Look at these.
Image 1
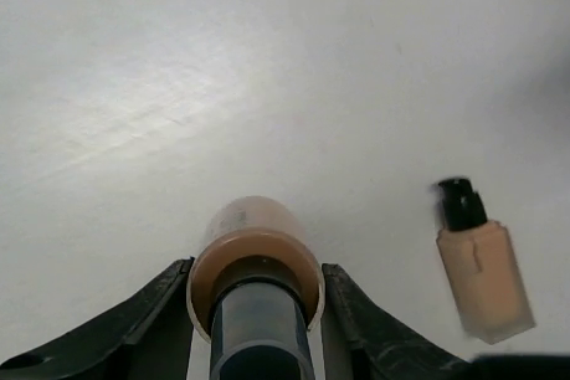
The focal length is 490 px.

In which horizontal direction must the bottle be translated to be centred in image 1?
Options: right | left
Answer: left
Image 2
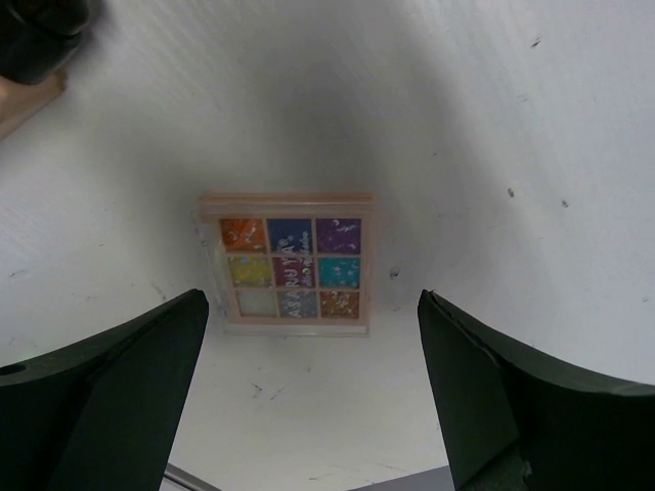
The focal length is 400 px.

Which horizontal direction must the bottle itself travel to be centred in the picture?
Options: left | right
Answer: right
